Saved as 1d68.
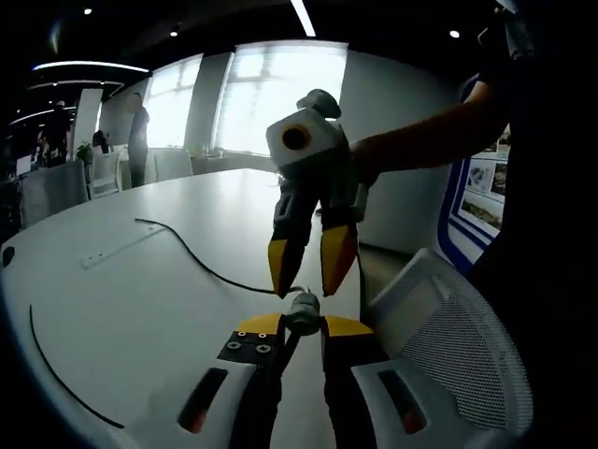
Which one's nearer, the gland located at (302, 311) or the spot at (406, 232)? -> The gland located at (302, 311)
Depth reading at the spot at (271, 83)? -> 2.17 m
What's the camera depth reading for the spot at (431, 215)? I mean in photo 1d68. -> 2.02 m
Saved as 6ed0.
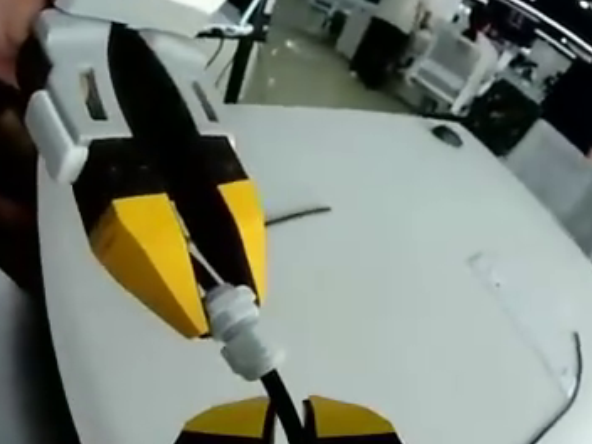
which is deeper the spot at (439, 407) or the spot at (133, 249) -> The spot at (439, 407)
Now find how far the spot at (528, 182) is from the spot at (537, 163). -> 0.07 m
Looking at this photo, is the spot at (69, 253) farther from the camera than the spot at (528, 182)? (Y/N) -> N
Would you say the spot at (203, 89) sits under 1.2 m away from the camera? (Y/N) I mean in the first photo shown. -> N
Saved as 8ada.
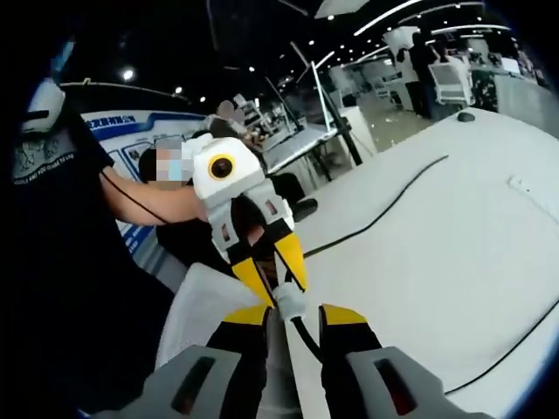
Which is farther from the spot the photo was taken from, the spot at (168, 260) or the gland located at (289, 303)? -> The spot at (168, 260)
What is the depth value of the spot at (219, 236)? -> 0.18 m
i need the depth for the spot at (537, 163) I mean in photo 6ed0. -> 0.96 m
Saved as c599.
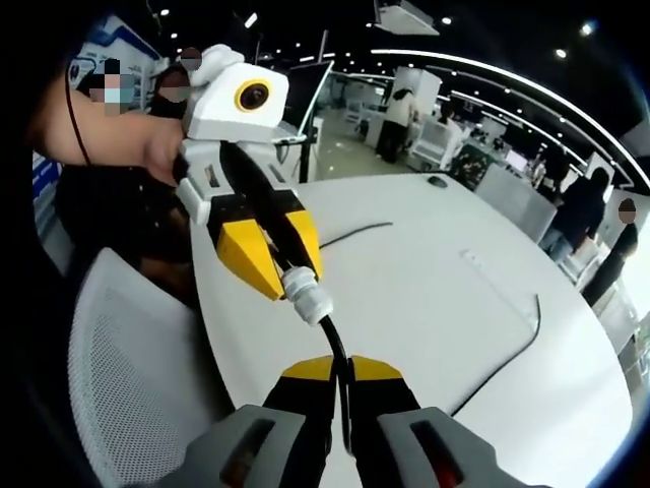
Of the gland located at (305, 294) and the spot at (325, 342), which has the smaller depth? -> The gland located at (305, 294)
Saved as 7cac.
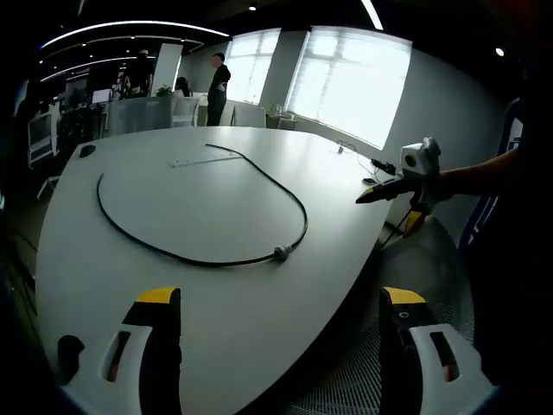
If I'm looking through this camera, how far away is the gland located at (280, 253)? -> 0.31 m
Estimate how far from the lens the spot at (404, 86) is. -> 1.49 m
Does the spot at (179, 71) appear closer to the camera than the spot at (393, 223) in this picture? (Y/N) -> N
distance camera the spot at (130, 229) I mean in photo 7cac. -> 0.26 m
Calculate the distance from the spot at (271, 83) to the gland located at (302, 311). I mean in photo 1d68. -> 2.89 m
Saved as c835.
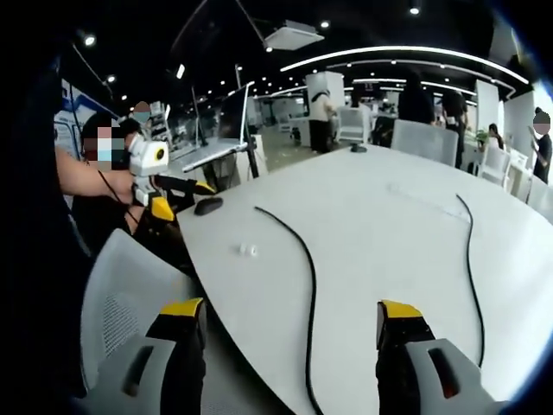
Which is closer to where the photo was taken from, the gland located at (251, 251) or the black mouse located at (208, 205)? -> The gland
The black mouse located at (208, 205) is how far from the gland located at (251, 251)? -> 0.26 m
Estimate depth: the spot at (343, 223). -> 0.41 m
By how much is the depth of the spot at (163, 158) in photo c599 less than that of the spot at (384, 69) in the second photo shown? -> 3.26 m
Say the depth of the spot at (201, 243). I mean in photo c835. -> 0.41 m
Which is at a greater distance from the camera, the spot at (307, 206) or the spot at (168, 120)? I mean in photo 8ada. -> The spot at (168, 120)
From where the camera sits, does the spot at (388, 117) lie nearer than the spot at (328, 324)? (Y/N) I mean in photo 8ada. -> N
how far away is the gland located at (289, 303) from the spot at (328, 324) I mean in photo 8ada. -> 0.05 m
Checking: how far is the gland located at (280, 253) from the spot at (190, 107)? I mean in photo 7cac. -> 2.87 m
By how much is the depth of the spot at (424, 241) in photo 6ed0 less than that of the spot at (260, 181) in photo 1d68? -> 0.93 m
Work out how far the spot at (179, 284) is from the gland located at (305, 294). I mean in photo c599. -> 0.61 m
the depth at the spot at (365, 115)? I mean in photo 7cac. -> 2.08 m
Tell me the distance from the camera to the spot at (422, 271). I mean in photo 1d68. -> 0.30 m
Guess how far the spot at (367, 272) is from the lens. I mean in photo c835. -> 0.28 m
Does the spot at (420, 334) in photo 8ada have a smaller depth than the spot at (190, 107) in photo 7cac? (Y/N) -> Y
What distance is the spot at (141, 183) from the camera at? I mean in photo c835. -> 0.26 m
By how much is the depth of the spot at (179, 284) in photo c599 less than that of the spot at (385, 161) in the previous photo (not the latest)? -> 1.51 m
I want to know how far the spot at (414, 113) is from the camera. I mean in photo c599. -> 2.80 m
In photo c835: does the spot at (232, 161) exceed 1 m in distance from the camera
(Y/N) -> Y
